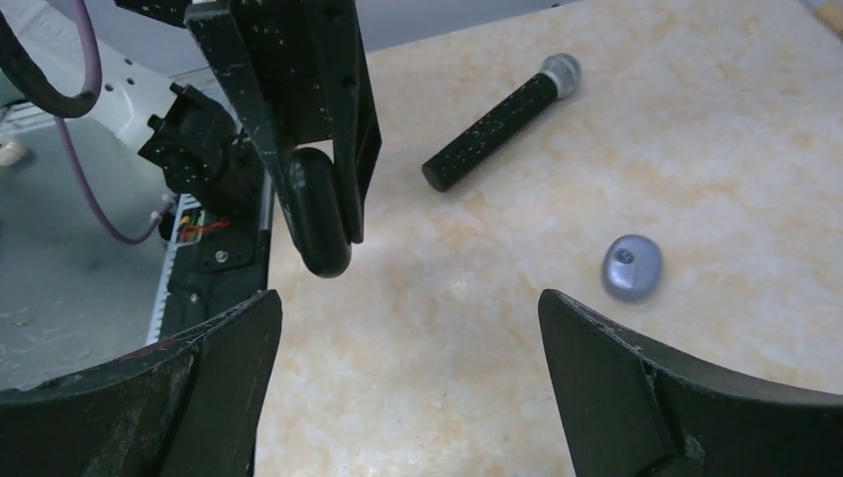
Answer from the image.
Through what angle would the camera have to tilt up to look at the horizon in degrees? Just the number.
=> 57
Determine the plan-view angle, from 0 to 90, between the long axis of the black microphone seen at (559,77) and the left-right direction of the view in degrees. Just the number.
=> 38
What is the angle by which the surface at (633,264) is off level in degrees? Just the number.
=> 6
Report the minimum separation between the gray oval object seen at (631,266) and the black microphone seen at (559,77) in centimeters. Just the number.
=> 16.6
